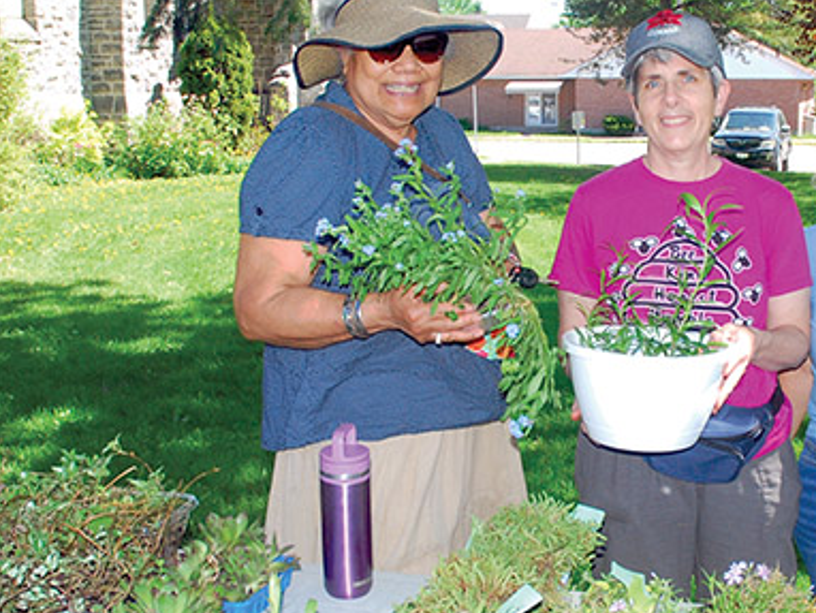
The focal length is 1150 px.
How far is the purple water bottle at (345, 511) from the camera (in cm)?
208.4
